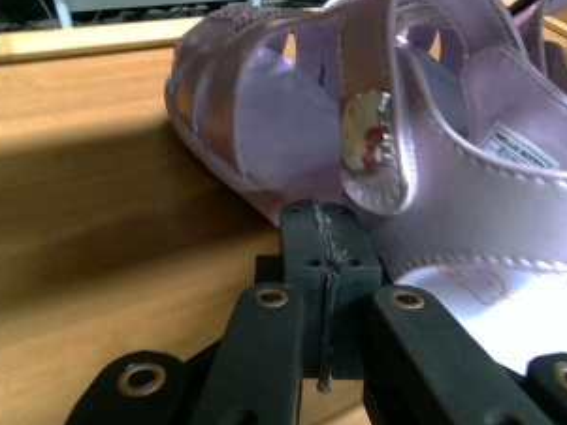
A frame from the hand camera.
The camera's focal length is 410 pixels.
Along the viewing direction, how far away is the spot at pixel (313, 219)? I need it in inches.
About 3.6 inches from the camera.
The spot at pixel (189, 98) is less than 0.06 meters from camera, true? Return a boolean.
false
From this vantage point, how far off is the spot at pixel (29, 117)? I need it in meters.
About 0.158 meters from the camera.
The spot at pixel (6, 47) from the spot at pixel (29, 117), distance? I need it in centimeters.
About 5.0 centimeters apart.
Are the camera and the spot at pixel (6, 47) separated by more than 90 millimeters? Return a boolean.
true
